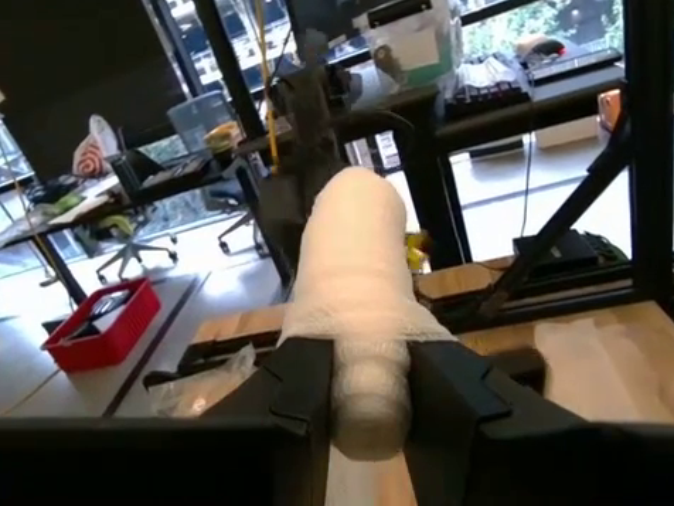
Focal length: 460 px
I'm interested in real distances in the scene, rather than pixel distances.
Input: How far are the point at (432, 277) and the point at (528, 417) from each other?
Output: 776 millimetres
Input: For this photo, is the point at (528, 417) or the point at (432, 277) closer to the camera?
Output: the point at (528, 417)
Input: The point at (659, 245) nearer to the lens than the point at (13, 279)?
Output: yes
